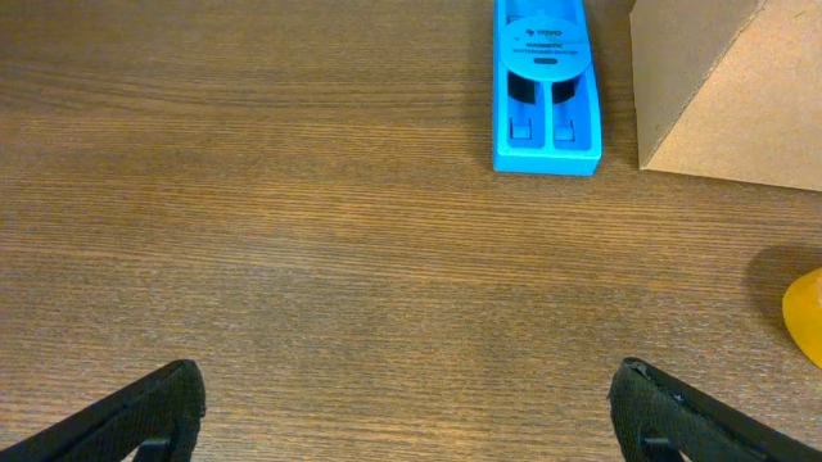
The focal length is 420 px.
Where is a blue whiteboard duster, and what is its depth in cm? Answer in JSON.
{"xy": [546, 96], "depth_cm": 22.2}
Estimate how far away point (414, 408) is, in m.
0.175
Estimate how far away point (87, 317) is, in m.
0.201
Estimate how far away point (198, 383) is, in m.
0.095
